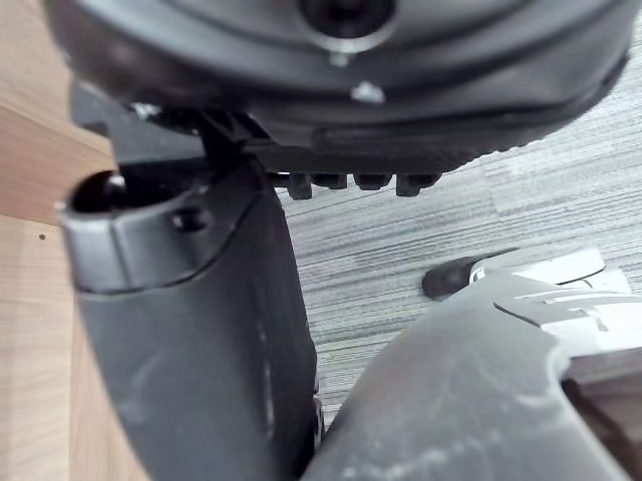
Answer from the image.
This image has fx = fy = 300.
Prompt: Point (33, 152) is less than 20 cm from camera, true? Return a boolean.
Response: False

